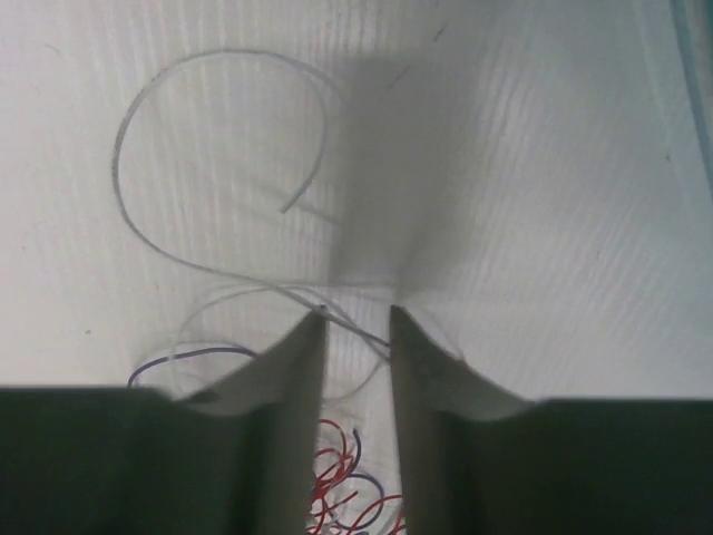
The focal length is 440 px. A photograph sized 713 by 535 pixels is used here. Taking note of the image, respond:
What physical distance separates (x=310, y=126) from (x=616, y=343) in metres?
0.13

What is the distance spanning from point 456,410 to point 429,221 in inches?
3.26

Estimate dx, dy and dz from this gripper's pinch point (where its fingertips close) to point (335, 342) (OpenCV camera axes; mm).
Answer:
(-7, 10, 21)

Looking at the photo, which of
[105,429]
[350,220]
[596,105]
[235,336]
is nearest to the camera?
[105,429]

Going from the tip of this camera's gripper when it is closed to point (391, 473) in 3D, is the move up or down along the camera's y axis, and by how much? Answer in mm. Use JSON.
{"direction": "down", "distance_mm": 80}

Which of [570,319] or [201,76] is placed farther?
[570,319]

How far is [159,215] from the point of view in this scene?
15.1 cm

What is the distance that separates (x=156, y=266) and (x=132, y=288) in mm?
17

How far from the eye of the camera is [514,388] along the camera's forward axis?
6.75 inches

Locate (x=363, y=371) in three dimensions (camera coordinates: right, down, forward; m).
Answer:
(0.002, 0.040, 0.177)

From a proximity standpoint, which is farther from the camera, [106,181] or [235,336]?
[235,336]

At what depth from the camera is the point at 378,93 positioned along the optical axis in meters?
0.12

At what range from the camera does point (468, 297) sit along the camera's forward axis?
15.2 centimetres

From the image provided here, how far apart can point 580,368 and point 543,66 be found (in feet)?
0.36

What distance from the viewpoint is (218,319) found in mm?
172

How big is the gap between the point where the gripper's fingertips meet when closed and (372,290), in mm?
15

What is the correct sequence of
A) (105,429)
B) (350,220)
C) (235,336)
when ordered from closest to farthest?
(105,429) → (350,220) → (235,336)

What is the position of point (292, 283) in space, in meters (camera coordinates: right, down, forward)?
(-0.024, 0.004, 0.159)

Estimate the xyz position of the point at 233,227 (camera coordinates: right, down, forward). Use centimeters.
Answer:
(-4.3, -1.6, 14.9)

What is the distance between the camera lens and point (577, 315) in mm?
150

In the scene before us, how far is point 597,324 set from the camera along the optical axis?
151 millimetres

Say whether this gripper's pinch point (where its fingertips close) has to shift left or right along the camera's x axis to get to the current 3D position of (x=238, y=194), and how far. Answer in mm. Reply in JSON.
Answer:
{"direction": "left", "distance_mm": 38}

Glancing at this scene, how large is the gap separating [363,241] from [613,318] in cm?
9.0

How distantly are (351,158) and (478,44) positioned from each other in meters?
0.05

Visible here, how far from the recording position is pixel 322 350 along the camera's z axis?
12.8 cm

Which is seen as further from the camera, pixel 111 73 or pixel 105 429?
pixel 111 73

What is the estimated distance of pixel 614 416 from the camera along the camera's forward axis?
0.03 m
